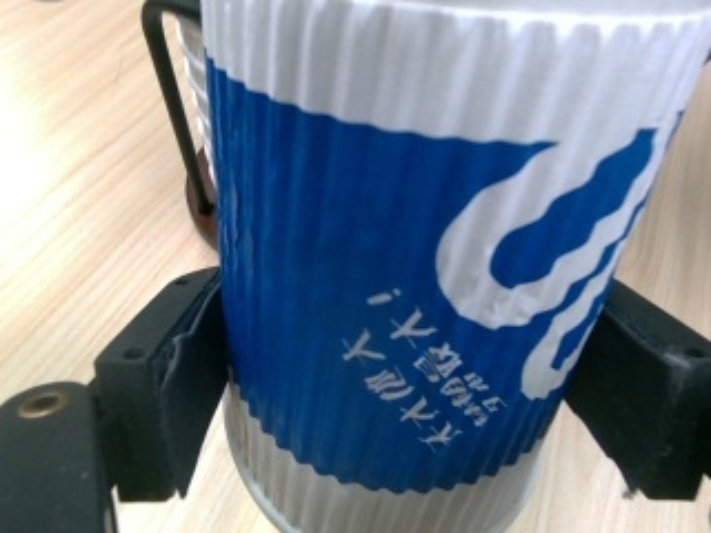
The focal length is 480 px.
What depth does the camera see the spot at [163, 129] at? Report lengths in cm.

~29 centimetres

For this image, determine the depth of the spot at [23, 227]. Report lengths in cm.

~24 centimetres

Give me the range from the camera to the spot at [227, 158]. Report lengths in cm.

~6 centimetres

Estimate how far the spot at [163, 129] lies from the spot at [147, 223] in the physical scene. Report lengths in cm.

~7 centimetres

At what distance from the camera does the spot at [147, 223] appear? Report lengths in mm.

~254 millimetres

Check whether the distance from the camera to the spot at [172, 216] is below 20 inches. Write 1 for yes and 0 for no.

1

